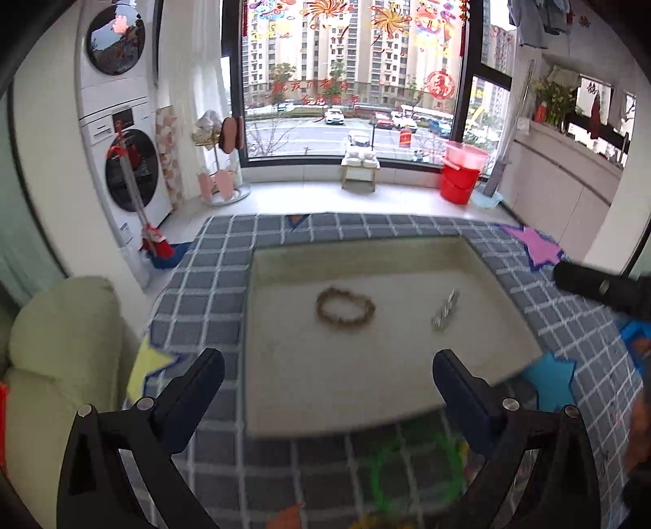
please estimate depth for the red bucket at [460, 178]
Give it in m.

about 1.568 m

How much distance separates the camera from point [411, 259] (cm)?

about 31.5 cm

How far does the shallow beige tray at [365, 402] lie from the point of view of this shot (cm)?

about 18.8 cm

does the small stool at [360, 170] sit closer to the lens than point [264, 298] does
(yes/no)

no

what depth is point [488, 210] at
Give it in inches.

about 66.7 in

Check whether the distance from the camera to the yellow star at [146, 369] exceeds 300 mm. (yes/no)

no

